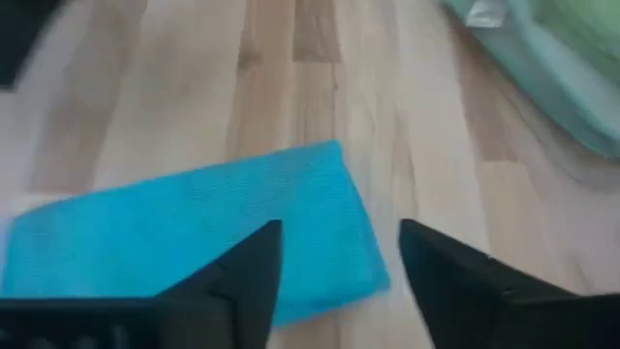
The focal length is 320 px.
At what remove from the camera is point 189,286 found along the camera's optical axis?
61 millimetres

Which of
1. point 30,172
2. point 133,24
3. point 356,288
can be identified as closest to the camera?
point 356,288

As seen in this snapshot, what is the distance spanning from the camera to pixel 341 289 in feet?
0.593

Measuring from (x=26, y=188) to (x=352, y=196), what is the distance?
8.53 inches

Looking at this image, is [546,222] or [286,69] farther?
[286,69]

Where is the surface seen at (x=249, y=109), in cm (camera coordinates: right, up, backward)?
(-4.5, 5.0, -23.2)

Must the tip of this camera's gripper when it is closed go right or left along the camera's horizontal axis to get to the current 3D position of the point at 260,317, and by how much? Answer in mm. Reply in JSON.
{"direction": "left", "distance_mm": 23}

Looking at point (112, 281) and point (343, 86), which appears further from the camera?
point (343, 86)

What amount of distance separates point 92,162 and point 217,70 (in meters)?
0.111

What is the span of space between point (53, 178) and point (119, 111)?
6.3 cm

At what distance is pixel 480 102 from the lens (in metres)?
0.237

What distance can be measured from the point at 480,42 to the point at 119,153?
29.2 centimetres

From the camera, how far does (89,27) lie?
0.261m

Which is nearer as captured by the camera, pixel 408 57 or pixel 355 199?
pixel 355 199

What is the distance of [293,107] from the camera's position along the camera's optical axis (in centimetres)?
23.4

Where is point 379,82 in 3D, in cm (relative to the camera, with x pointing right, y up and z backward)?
(5.3, 7.2, -24.3)

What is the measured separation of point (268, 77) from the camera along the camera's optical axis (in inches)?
9.58

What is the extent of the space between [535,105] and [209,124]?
24.5 cm

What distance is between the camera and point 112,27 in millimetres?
261

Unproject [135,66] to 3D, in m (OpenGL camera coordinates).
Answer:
(-0.139, 0.087, -0.246)

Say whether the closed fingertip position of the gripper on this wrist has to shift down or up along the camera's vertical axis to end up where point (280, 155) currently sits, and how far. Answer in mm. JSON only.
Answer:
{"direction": "up", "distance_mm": 32}

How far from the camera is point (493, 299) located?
6.0cm

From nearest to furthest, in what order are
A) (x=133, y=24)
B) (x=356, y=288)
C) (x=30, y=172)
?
(x=356, y=288) → (x=30, y=172) → (x=133, y=24)

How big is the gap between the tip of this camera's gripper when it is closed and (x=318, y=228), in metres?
0.086

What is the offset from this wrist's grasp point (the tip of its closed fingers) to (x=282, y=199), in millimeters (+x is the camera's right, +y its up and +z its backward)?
(-29, 4, -92)

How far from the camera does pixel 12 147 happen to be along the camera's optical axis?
0.219 meters

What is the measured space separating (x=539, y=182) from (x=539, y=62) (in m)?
0.089
